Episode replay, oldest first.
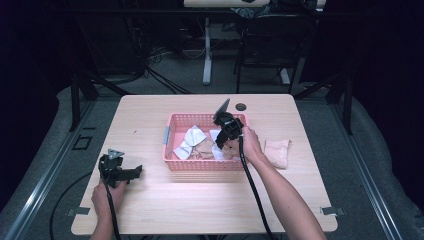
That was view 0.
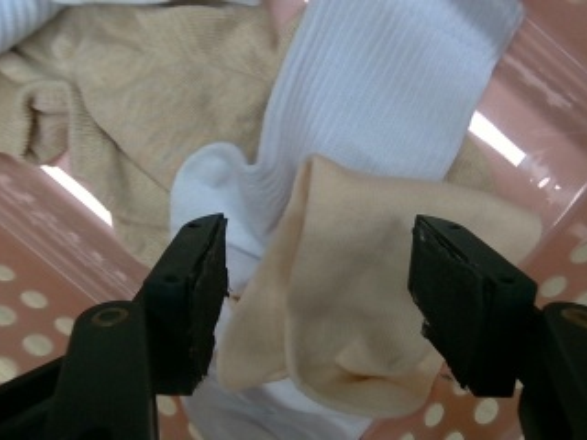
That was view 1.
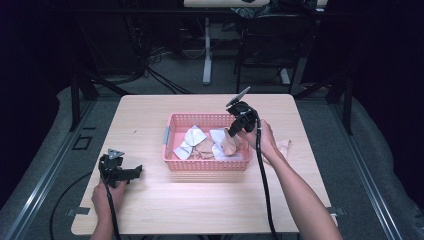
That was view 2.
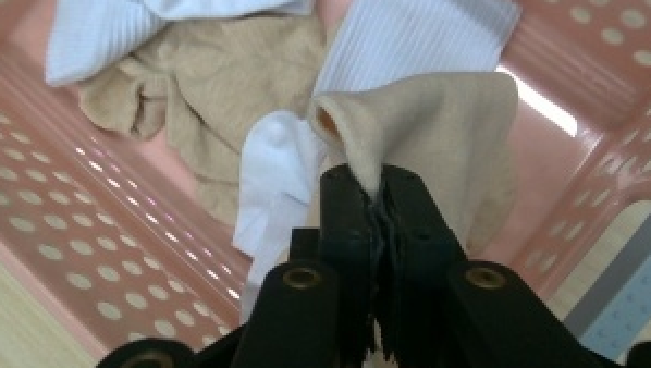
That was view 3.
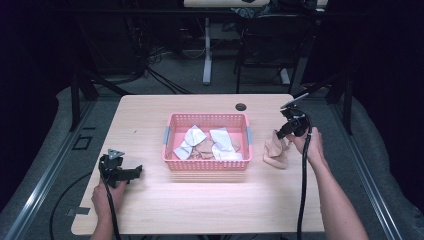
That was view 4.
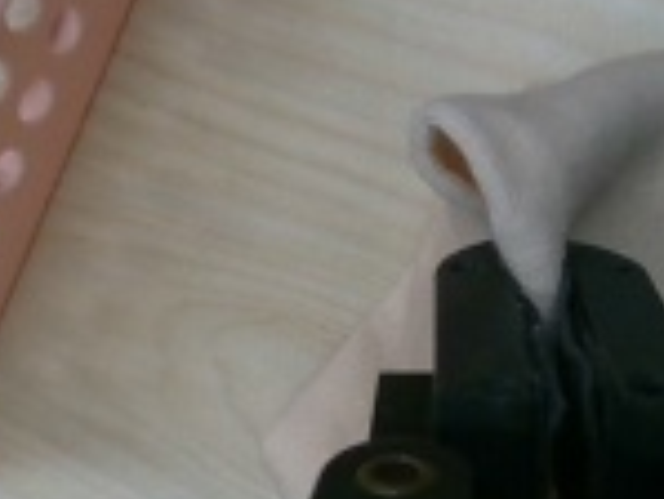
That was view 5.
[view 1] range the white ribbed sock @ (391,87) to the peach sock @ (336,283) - 7.1 centimeters.
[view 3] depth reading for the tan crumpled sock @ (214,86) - 20.6 centimeters.
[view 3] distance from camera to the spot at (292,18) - 21.5 centimeters.
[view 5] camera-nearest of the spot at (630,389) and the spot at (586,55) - The spot at (630,389).
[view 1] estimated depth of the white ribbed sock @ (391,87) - 13.8 centimeters.
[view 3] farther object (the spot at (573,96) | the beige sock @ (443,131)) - The spot at (573,96).
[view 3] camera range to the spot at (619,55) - 19.2 centimeters.
